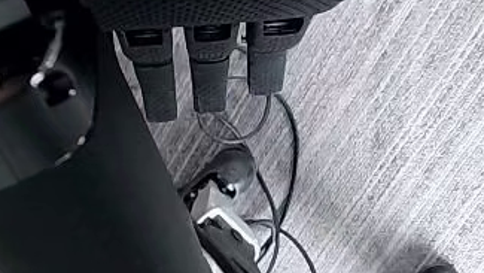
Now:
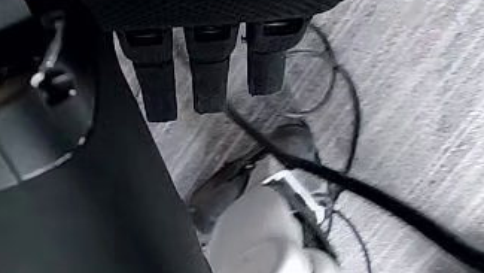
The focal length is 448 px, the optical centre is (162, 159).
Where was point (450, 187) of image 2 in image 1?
[388, 201]
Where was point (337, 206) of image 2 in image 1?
[283, 227]
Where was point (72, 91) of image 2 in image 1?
on the gripper
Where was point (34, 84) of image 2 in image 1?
on the gripper
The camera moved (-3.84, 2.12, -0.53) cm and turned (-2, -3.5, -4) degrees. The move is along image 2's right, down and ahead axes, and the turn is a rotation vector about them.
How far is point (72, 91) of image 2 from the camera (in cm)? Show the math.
In image 1: it moves with the camera, so can't triangulate
Depth: about 6.2 cm
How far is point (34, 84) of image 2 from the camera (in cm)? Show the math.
In image 1: it moves with the camera, so can't triangulate
Depth: about 5.9 cm
